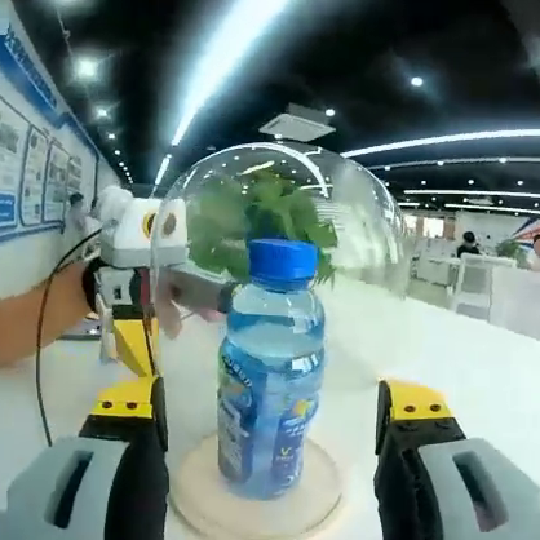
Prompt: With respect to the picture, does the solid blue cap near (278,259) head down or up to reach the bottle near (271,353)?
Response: Down.

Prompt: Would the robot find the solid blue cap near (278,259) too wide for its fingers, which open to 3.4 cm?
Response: No.

